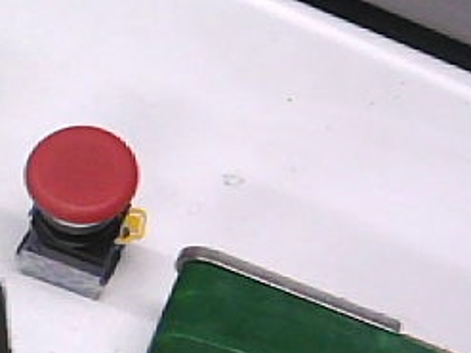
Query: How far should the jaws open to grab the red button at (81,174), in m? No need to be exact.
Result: The red button at (81,174): about 0.04 metres.
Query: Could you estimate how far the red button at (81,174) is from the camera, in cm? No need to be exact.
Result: About 32 centimetres.
